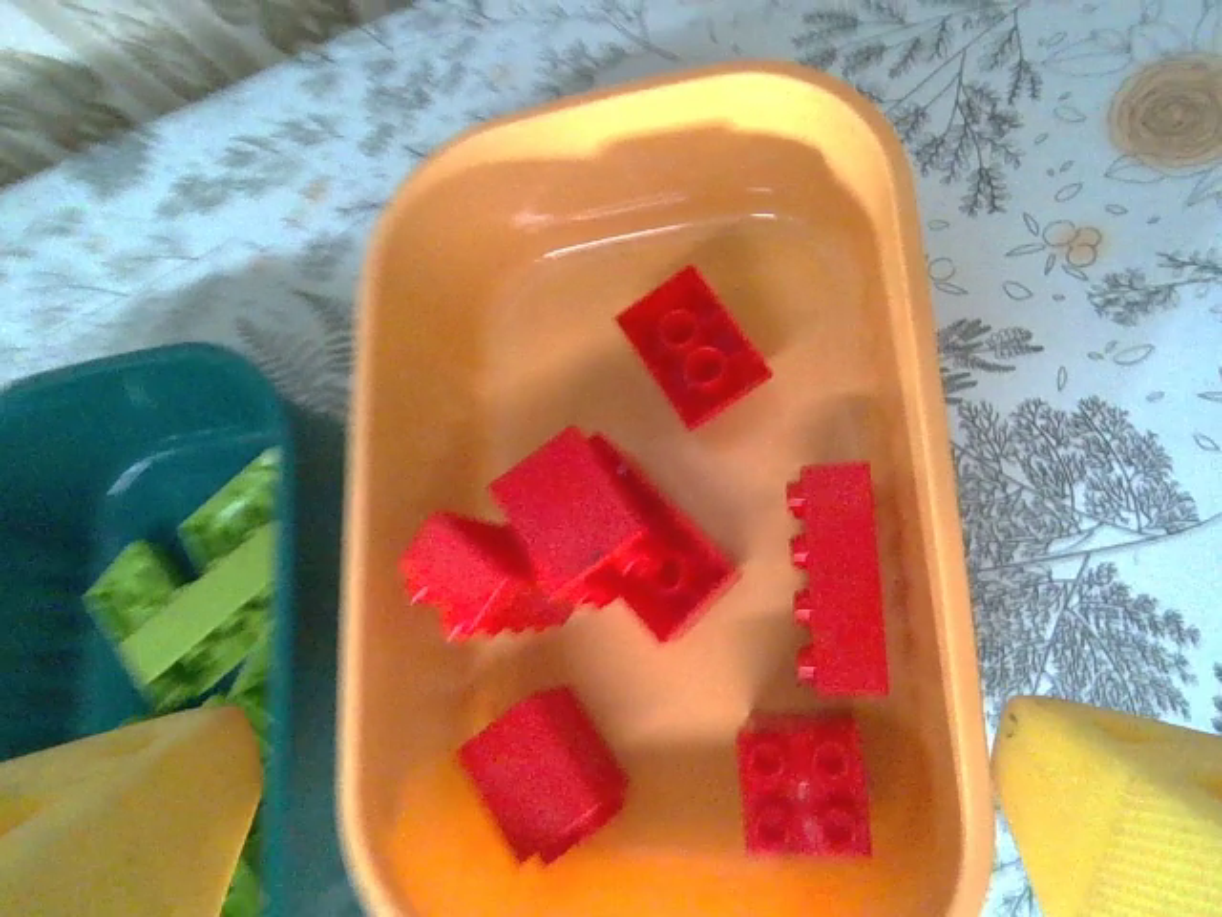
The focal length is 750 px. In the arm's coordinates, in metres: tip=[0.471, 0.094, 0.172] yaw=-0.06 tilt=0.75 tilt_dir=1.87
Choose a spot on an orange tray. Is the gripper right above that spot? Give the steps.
Orange tray: at (392, 575)
Going straight down, the gripper lands at: (770, 685)
Error right in the image ≈ -0.104 m
Error up in the image ≈ 0.034 m
Image right, in the arm's axes = (cos(yaw), sin(yaw)) = (cos(-0.06), sin(-0.06)) = (0.998, -0.060)
Image up, in the arm's axes = (-sin(yaw), cos(yaw)) = (0.060, 0.998)
Move = error right * image right + error up * image up = -0.104 * (0.998, -0.060) + 0.034 * (0.060, 0.998) = (-0.102, 0.040) m
New position = tip + move = (0.471, 0.094) + (-0.102, 0.040) = (0.369, 0.134) m
Distance to move = sqrt((-0.102)^2 + 0.040^2) = 0.110 m
Lined up (within 0.02 m)? 0.110 >= 0.02, so no
